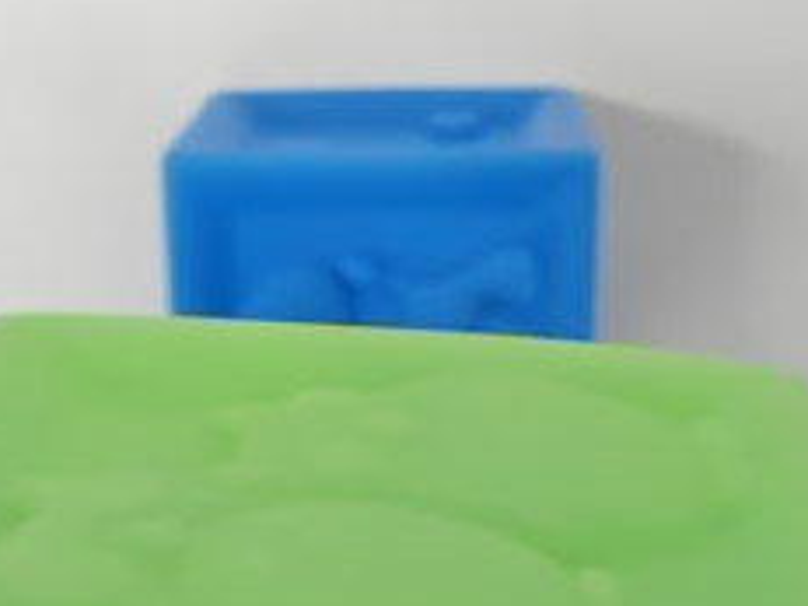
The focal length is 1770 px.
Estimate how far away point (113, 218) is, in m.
0.272
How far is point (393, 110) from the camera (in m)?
0.257
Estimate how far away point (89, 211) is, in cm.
27.2
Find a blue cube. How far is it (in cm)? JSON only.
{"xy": [376, 208], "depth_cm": 22.3}
